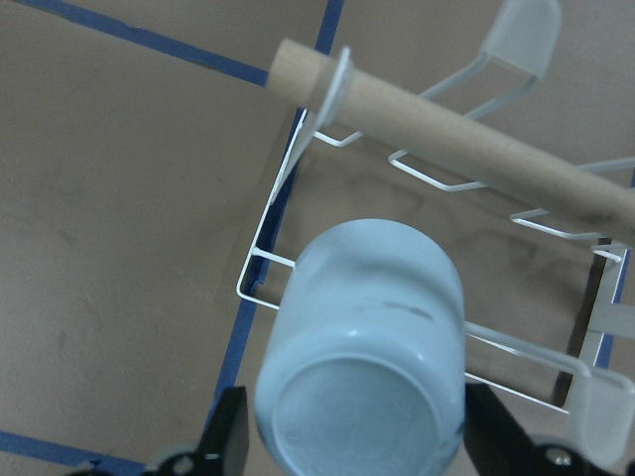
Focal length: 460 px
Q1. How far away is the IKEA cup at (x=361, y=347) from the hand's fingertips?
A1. 5.4 centimetres

